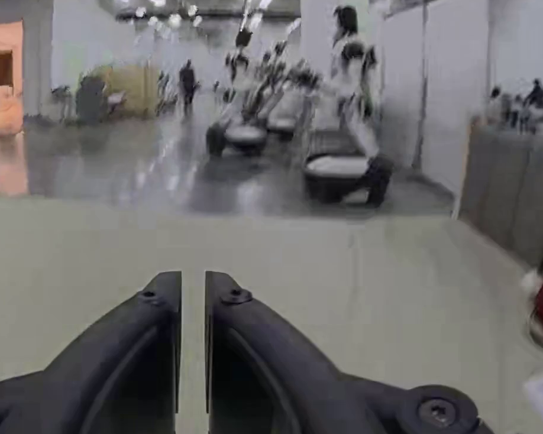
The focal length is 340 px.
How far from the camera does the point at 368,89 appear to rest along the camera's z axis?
8.399 ft

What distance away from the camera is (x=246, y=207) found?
258.7cm

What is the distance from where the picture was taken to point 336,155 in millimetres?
2696

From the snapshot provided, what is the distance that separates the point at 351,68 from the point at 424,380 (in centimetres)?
225.7

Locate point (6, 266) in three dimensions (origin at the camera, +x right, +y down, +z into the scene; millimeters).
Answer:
(-627, 162, 648)

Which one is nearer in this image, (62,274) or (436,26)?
(62,274)

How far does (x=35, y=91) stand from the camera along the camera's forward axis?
17.810 feet

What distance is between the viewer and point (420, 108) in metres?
3.223

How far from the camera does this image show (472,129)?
3.608 feet

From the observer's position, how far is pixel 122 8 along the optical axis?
6.087m

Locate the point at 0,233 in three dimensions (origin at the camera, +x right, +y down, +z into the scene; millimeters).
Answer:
(-793, 96, 787)

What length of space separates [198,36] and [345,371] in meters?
7.756

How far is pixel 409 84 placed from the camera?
11.004ft

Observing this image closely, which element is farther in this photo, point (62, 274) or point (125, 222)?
point (125, 222)

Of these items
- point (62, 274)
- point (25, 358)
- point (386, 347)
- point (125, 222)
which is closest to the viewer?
point (25, 358)

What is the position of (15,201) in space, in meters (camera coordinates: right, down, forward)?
(-0.940, -0.008, 1.007)

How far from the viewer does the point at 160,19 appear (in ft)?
20.952

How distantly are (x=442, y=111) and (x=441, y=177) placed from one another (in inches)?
23.86

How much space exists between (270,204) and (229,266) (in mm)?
1852

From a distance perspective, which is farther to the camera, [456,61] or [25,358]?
[456,61]

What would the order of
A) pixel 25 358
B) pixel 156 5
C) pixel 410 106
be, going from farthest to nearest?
pixel 156 5 → pixel 410 106 → pixel 25 358

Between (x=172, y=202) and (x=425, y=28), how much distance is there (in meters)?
2.977

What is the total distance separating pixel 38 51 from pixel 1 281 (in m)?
7.060
